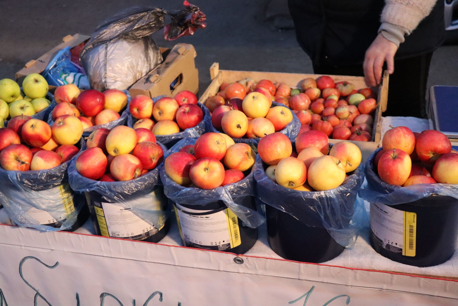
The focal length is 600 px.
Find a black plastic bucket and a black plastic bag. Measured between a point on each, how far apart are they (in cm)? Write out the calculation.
Black plastic bucket: pixel (215, 226), depth ≈ 125.8 cm
Black plastic bag: pixel (215, 193), depth ≈ 121.8 cm
Gap across the image ≈ 7.2 cm
Depth gap = 125.8 - 121.8 = 4.0 cm
Total distance = sqrt(gap across the image^2 + depth gap^2) = sqrt(7.2^2 + 4.0^2) = 8.2 cm
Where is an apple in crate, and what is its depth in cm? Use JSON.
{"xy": [330, 171], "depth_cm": 117.4}
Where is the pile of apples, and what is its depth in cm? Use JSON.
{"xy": [308, 160], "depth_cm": 124.9}
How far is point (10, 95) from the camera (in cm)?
177.6
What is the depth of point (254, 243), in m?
1.351
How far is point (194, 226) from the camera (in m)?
1.267
